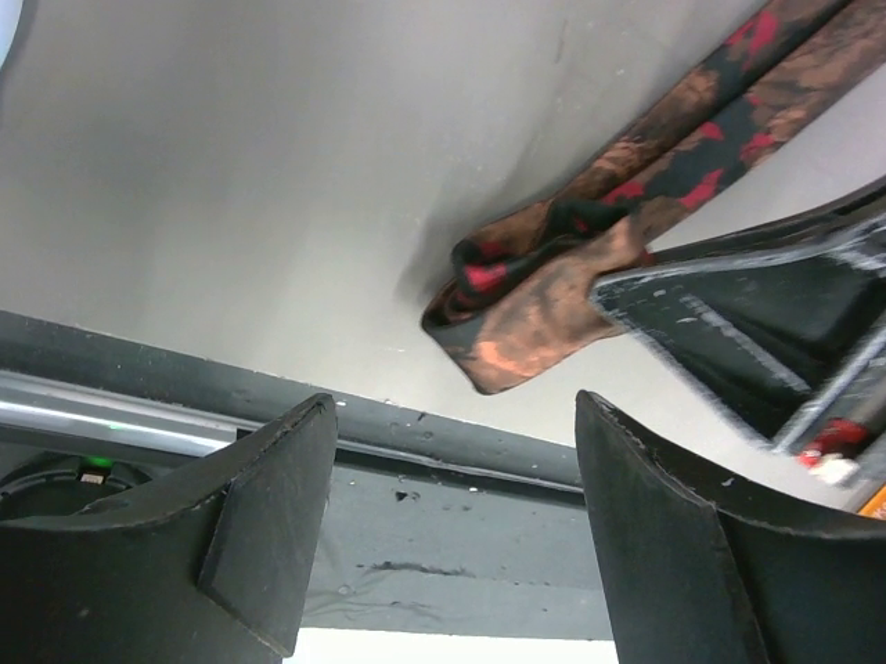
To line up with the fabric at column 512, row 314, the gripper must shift right.
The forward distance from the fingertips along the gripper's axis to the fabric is 0.05 m.
